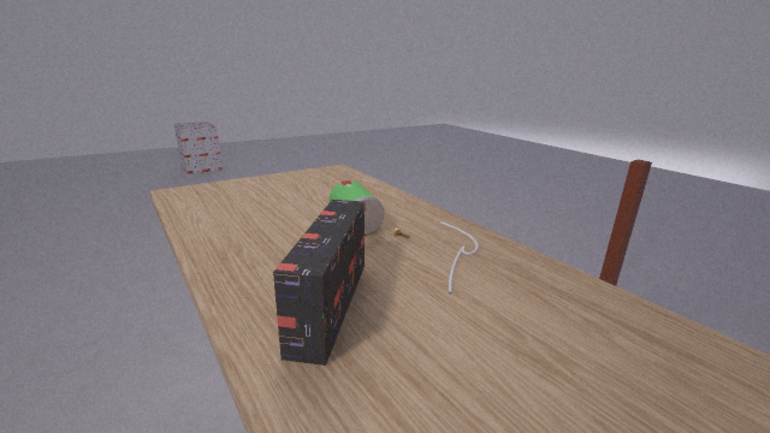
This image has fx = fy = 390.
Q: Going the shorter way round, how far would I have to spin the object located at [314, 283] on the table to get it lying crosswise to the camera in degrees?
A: 82
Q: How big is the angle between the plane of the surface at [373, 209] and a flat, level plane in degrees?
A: 89
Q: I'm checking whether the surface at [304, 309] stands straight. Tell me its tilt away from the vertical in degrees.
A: 0
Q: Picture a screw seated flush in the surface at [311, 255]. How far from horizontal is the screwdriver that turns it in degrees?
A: 90
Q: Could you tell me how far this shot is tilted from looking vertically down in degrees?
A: 68
